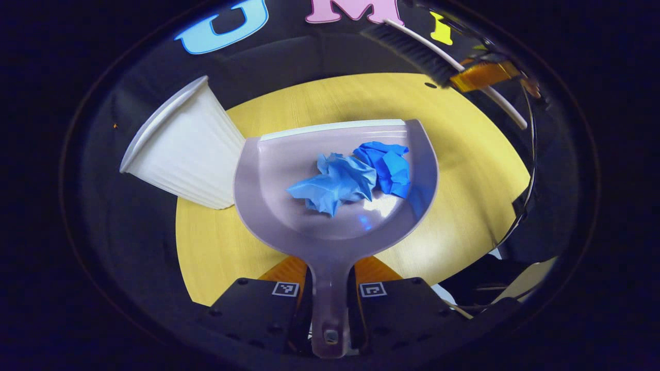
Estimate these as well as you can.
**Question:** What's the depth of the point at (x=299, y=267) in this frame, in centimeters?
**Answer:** 10.1 cm

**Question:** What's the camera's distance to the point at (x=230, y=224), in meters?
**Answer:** 0.252 m

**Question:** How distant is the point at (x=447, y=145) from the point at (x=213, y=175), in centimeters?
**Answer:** 41.6 cm

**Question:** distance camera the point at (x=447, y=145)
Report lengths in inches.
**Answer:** 10.3 in

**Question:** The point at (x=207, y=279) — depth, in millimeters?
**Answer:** 204 mm

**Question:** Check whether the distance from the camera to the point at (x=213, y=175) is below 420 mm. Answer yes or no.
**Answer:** yes

